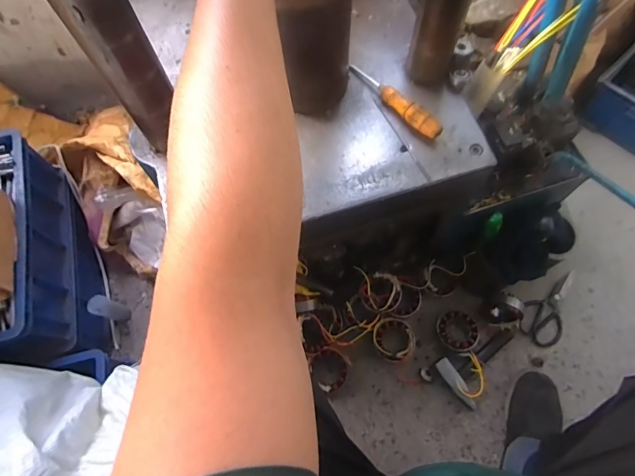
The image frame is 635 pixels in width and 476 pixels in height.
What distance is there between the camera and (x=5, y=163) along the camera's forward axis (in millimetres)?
779

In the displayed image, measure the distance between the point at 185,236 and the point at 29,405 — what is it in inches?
19.24

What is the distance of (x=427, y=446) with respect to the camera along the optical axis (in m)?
0.821

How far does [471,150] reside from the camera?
22.41 inches

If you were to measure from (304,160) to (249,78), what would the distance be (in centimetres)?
31.6

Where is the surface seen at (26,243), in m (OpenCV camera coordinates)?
(-0.493, 0.008, 0.721)

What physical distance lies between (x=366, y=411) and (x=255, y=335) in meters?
0.730

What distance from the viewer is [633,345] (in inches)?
34.66

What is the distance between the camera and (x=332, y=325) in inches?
34.25

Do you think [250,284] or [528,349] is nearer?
[250,284]

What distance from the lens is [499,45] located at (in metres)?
0.615

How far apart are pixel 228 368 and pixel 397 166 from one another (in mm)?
430

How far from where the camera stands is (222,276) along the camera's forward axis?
0.204 metres

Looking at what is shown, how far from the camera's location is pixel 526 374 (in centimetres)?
81.6

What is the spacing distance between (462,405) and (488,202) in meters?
0.430

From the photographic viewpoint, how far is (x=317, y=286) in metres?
0.836

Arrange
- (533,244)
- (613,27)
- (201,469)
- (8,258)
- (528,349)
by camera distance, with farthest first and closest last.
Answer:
1. (613,27)
2. (528,349)
3. (533,244)
4. (8,258)
5. (201,469)

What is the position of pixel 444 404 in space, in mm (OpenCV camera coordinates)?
(269, 348, 850)

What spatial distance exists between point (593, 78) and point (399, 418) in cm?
97.8

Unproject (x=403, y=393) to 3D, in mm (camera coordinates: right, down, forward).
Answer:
(185, 328, 861)

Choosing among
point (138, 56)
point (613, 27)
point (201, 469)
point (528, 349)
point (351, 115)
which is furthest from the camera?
point (613, 27)

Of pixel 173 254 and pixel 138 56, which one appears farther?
pixel 138 56

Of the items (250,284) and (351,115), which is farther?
(351,115)
